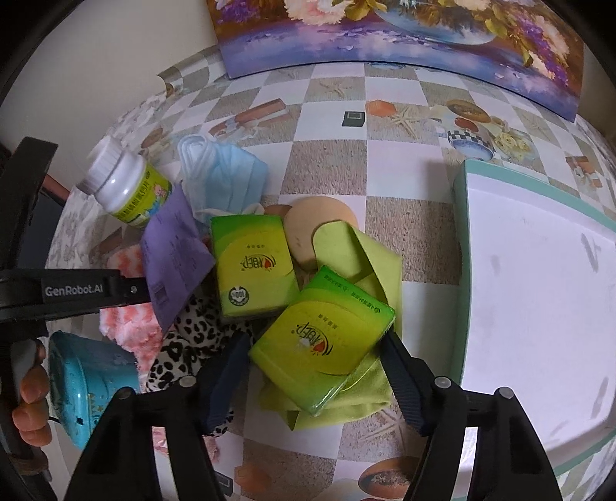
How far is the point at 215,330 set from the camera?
12.4 cm

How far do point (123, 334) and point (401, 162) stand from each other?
25.9 centimetres

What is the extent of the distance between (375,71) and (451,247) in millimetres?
245

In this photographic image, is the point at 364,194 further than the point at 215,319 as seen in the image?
Yes

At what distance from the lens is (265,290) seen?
128 mm

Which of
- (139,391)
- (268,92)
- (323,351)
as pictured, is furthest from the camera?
(268,92)

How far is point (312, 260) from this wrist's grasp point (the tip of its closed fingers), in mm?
46

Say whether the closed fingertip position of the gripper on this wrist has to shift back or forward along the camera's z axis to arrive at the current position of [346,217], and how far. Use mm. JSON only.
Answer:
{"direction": "forward", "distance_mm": 19}

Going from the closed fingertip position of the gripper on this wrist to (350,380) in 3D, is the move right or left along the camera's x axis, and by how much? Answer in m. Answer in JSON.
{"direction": "right", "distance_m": 0.019}

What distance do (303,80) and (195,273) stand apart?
27.1 centimetres

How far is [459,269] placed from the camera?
0.450ft

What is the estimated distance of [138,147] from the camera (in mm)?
271

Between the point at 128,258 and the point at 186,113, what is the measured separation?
0.262m

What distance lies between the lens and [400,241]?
151 mm

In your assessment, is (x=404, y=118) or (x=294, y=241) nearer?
(x=294, y=241)

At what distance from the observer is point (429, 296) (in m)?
0.138

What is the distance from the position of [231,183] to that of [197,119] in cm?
19.1

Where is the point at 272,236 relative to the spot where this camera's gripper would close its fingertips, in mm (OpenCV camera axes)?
(-26, -58, 15)

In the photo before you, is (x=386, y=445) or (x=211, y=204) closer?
(x=386, y=445)

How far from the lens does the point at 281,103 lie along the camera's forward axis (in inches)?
8.55

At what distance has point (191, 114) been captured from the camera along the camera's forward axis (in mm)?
257

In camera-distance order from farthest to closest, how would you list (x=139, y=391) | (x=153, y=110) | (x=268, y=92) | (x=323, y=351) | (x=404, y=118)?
(x=153, y=110) → (x=268, y=92) → (x=404, y=118) → (x=139, y=391) → (x=323, y=351)

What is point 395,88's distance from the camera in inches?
7.70

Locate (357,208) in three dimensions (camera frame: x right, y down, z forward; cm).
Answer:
(3.2, -4.5, 16.4)

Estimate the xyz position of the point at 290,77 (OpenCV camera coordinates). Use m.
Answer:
(-0.028, -0.256, 0.235)

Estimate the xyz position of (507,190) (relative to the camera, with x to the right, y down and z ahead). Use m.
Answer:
(0.155, -0.064, 0.132)

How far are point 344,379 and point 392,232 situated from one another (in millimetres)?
101
